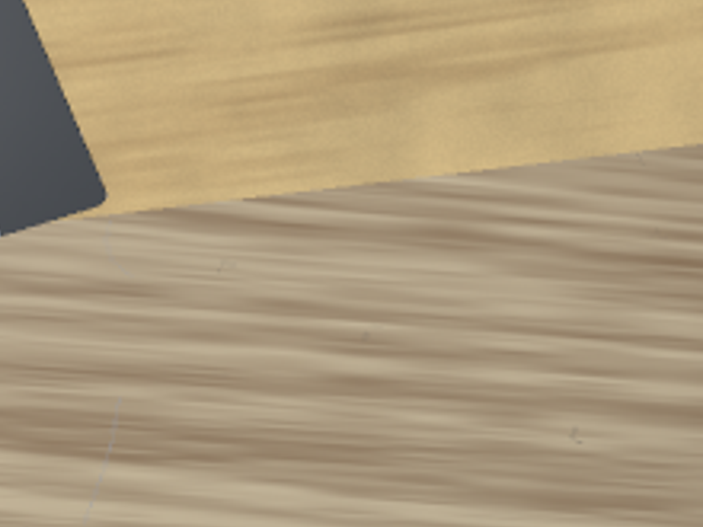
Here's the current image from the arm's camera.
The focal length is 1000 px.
Input: distance camera the spot at (17, 228)
Answer in millimetres.
Output: Roughly 238 mm.
Input: distance camera the spot at (576, 23)
Answer in millimetres.
Output: Roughly 217 mm.
Input: distance camera the spot at (464, 215)
Answer in millimetres.
Output: Roughly 234 mm.
Input: distance camera the spot at (308, 257)
Answer in millimetres.
Output: Roughly 239 mm.
Input: distance camera the spot at (458, 413)
Answer in millimetres.
Output: Roughly 252 mm.
Input: distance camera the spot at (452, 23)
Answer in millimetres.
Output: Roughly 218 mm.
